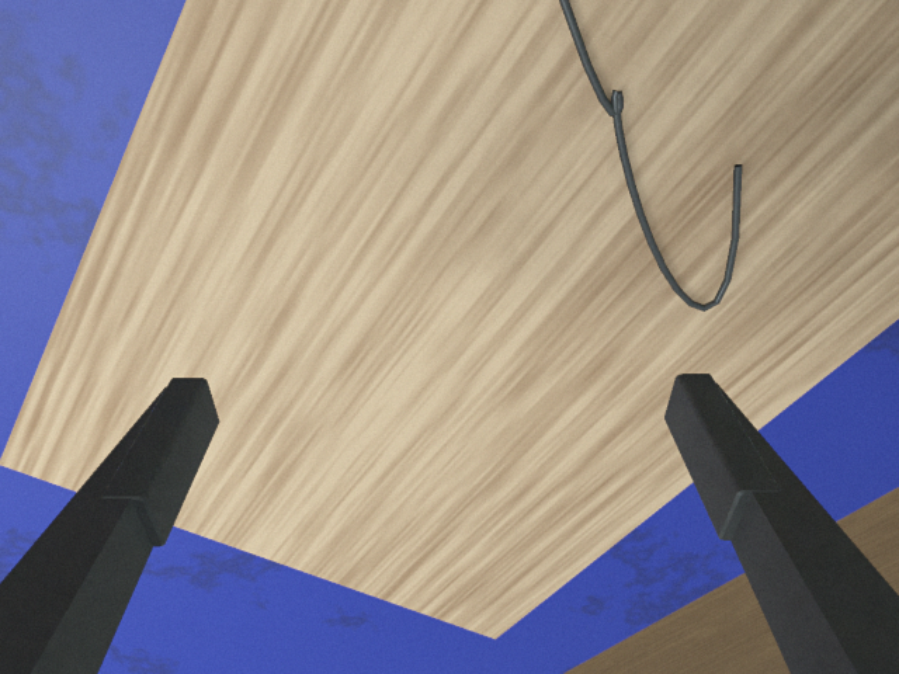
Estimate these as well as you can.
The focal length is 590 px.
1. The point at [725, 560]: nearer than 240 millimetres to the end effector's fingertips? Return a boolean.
false
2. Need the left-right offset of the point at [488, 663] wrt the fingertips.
right: 30 millimetres
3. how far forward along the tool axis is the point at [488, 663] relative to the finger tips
101 millimetres
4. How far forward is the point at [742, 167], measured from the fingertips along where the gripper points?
114 millimetres
